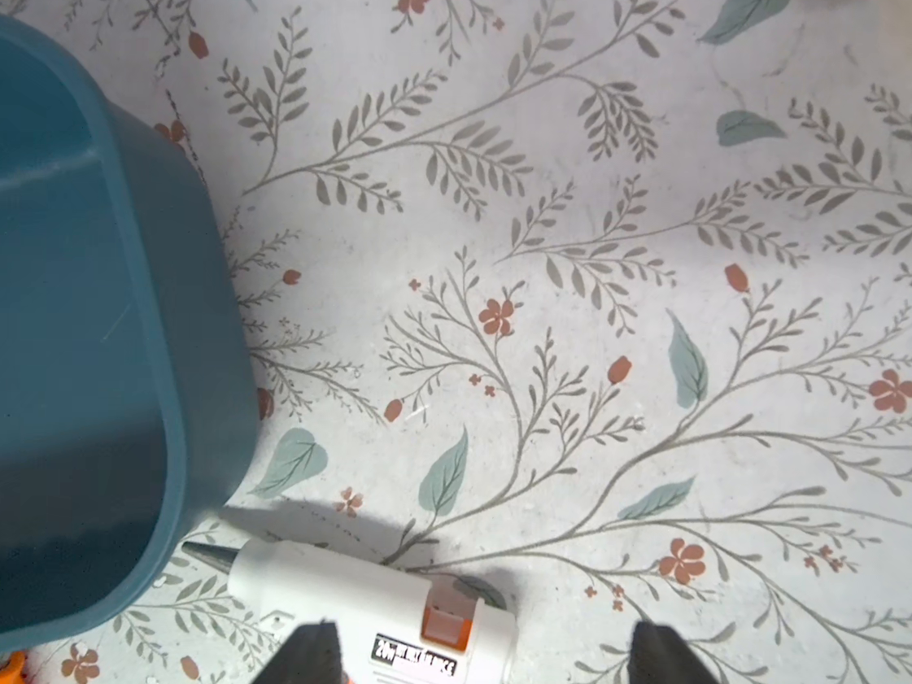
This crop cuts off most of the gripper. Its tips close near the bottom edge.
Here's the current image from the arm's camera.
The separation between the fingertips and the white glue gun measures 103 mm.
